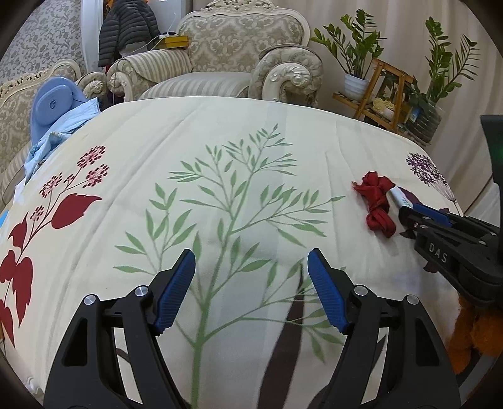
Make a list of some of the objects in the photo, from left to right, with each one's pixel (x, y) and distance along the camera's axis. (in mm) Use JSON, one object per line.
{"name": "ornate armchair", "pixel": [254, 49], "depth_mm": 1079}
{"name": "wooden plant stand", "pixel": [363, 108], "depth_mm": 774}
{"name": "red cloth", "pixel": [374, 188], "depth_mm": 156}

